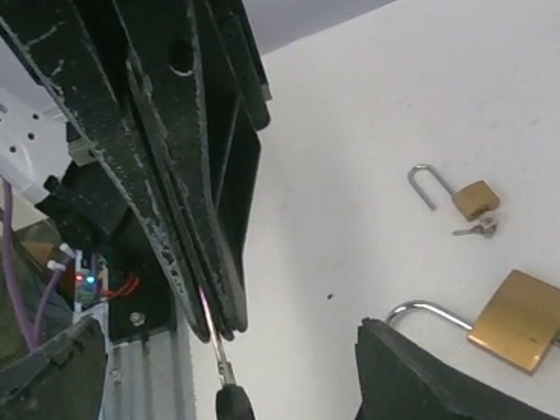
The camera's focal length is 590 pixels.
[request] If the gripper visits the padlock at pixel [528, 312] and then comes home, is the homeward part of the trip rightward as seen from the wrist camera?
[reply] no
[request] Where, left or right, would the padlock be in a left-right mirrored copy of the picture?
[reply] left
